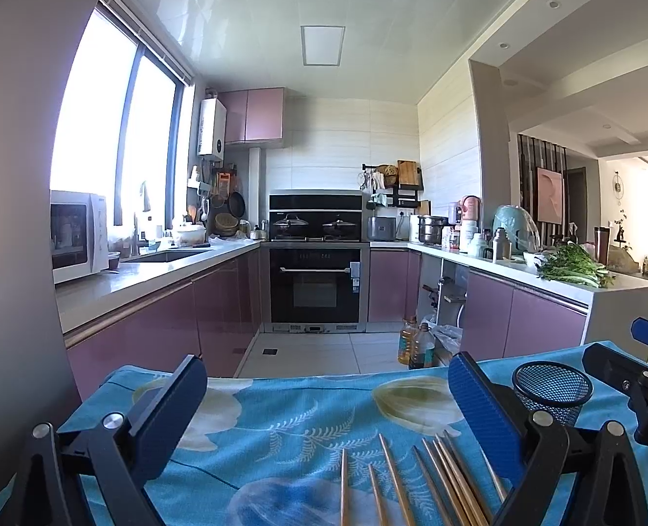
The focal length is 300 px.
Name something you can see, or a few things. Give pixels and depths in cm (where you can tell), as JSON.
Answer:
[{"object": "blue floral tablecloth", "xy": [275, 425], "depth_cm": 29.7}, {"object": "cup", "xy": [551, 393]}]

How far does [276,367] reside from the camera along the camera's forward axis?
1.889m

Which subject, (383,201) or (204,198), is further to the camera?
(383,201)

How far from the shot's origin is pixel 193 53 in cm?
169.5

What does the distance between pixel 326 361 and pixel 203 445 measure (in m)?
1.816

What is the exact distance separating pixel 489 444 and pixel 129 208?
1.985 m

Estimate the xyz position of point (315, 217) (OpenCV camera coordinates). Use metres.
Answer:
(-0.074, -0.403, 2.667)

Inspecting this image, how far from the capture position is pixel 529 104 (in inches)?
86.33

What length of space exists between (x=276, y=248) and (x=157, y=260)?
113.6cm

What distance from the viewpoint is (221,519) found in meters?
0.162

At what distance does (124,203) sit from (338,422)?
1789mm

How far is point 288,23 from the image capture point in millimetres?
1478

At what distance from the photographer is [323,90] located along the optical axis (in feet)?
8.432

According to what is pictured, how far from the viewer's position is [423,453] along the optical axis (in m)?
0.249

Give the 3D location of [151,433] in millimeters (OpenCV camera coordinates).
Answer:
(-49, 48, 64)

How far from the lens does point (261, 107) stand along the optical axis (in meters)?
2.495

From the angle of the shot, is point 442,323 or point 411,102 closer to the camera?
point 442,323
